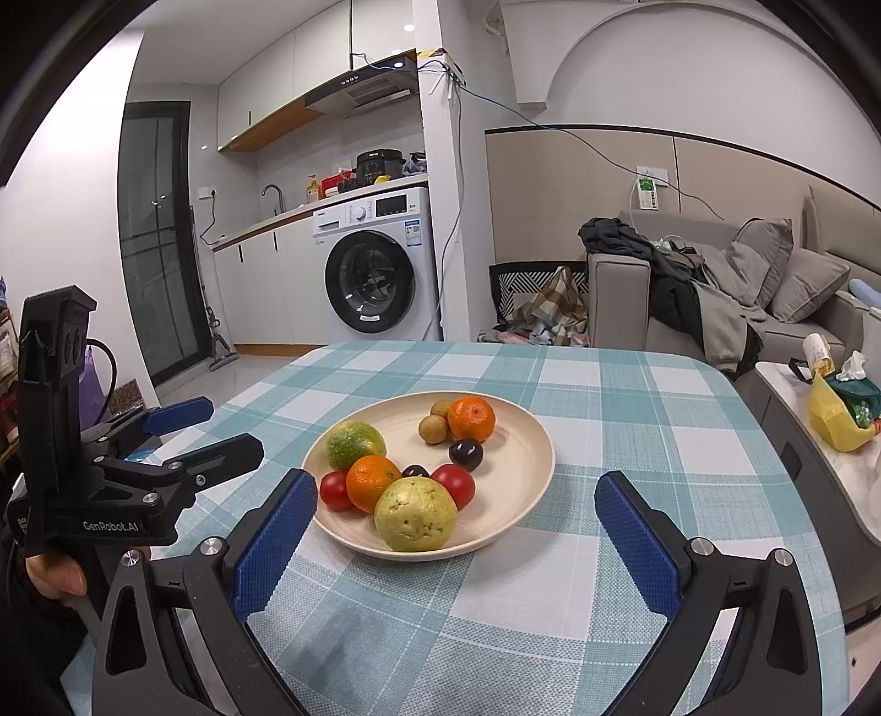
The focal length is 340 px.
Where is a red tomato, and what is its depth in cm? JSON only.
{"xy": [454, 478], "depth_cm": 21.8}
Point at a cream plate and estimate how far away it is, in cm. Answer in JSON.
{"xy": [515, 473], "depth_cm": 25.4}
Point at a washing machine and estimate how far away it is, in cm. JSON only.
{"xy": [374, 244], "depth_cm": 136.5}
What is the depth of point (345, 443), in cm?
23.7
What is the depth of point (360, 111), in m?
1.609
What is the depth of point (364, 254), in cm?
154.5
